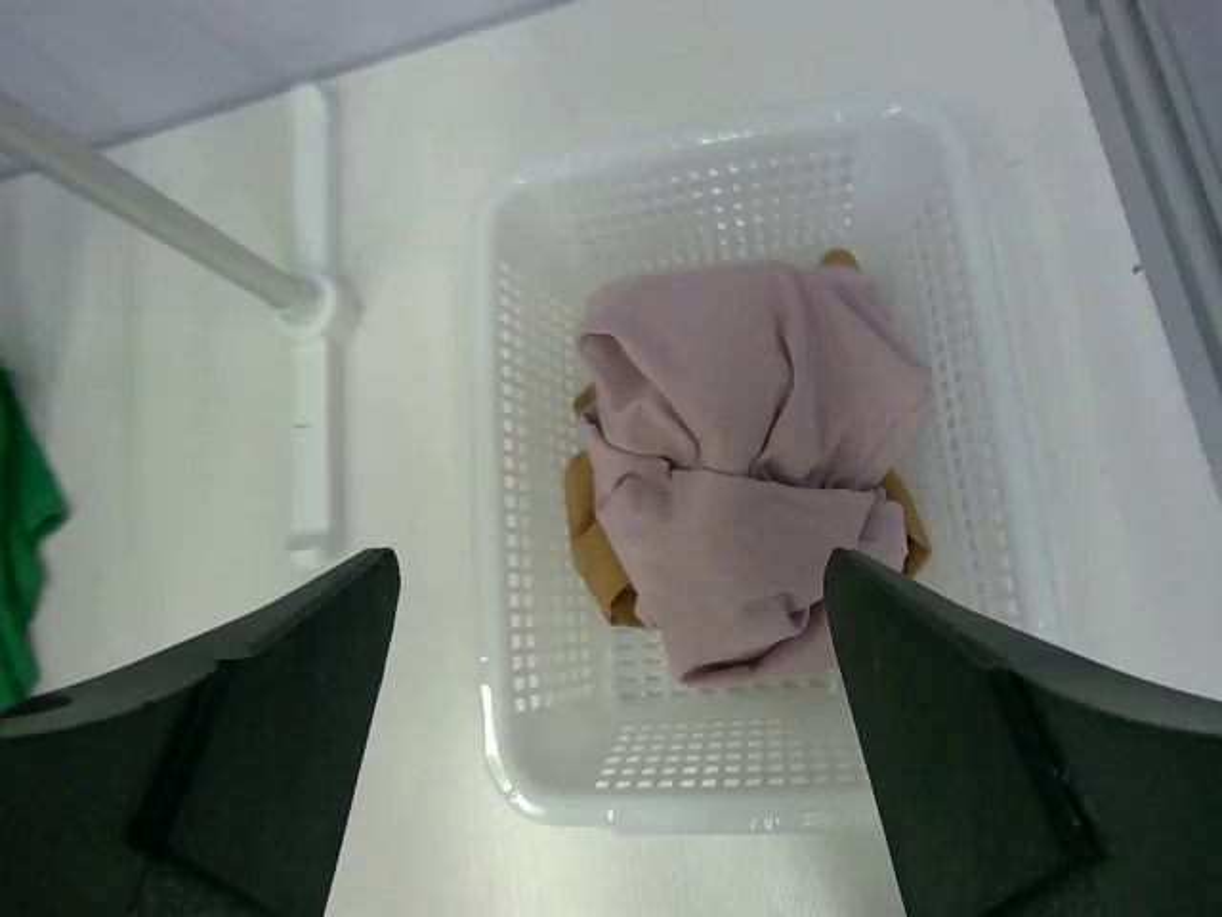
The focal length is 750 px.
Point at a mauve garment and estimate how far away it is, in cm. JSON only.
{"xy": [753, 415], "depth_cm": 34.1}
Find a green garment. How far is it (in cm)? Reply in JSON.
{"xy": [31, 501], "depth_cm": 56.1}
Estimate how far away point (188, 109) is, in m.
0.61
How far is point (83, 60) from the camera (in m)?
0.55
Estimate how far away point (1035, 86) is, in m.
0.47
